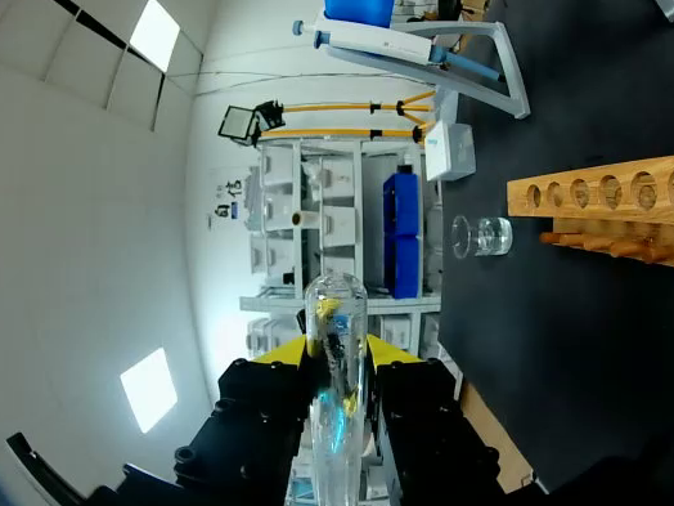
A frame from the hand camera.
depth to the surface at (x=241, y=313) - 2.48 m
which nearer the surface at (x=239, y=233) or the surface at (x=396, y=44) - the surface at (x=396, y=44)
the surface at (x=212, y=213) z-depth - 2.39 m
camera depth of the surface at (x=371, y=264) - 2.39 m
